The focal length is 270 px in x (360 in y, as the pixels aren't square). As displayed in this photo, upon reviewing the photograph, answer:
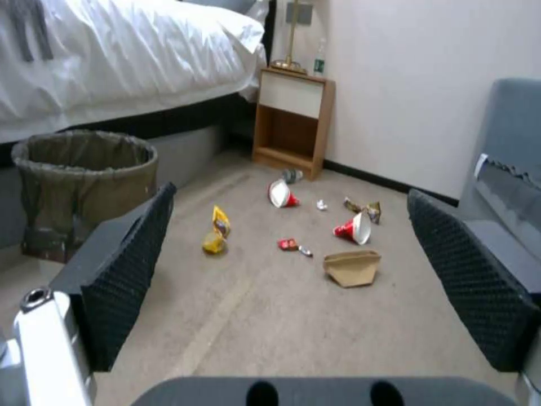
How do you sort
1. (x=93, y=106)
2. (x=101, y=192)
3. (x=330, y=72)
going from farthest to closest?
(x=330, y=72) → (x=93, y=106) → (x=101, y=192)

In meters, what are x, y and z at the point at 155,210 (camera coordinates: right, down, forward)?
(-0.045, 0.002, 0.106)

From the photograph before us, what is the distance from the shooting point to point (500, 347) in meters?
0.074

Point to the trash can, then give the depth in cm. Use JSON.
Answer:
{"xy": [84, 186], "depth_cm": 46.4}

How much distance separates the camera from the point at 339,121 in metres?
1.718

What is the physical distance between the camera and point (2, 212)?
674 millimetres

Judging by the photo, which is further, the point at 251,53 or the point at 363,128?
the point at 363,128

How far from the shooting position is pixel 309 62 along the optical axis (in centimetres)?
170.0

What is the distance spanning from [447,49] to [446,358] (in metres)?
1.276

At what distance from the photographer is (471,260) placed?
8.7 centimetres

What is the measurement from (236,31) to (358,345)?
1.098m

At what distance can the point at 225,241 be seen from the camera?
858mm

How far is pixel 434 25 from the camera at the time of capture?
4.673 ft

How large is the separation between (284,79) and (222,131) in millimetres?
445

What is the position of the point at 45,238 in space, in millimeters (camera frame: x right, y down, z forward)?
(-394, 47, 473)

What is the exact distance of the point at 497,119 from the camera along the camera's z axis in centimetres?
127.1

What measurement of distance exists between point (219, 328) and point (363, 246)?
2.113 feet

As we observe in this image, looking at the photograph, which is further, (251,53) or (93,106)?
(251,53)
